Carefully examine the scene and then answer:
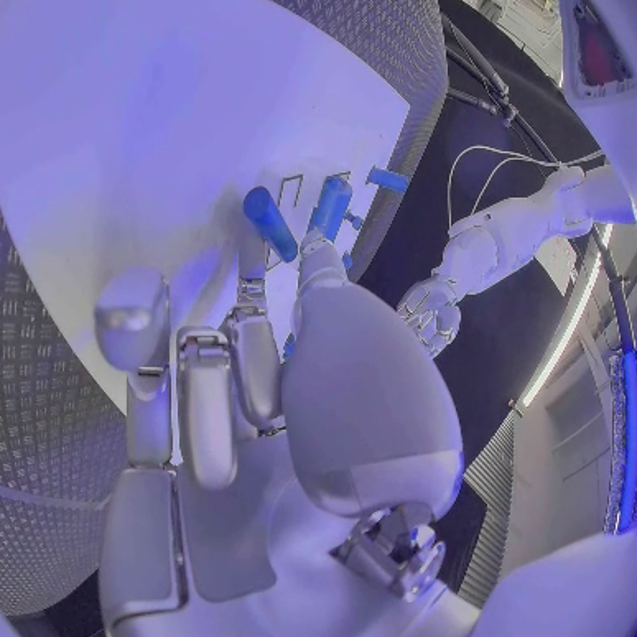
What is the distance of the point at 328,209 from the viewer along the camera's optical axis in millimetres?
141

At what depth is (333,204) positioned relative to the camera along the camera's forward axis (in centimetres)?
14.0

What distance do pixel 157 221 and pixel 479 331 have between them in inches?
46.79

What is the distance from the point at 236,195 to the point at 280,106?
4.3 cm

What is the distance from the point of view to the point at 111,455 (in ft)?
0.363

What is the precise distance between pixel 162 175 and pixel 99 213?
25 millimetres

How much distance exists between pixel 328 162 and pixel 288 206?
0.057 meters

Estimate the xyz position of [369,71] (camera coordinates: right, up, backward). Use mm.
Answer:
(45, 152, -128)

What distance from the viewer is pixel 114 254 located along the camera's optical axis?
0.188ft

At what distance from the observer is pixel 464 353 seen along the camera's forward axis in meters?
0.965

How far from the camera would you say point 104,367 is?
2.92 inches

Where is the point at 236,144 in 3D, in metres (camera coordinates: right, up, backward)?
(-0.035, 0.061, -0.080)

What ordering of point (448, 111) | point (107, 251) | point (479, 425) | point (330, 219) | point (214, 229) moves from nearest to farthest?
point (107, 251)
point (214, 229)
point (330, 219)
point (448, 111)
point (479, 425)

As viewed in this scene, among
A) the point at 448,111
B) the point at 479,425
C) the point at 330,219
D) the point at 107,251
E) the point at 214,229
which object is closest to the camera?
the point at 107,251

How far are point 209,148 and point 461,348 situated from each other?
117.1 centimetres

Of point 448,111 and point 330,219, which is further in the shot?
point 448,111

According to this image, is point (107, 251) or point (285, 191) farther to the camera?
point (285, 191)

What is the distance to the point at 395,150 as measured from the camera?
0.300 metres

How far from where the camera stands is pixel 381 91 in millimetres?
159

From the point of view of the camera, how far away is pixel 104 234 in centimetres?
5.0

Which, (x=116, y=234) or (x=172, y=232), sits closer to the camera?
(x=116, y=234)

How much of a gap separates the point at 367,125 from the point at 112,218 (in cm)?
20.7

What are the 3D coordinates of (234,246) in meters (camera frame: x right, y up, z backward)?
(-0.048, 0.033, -0.117)
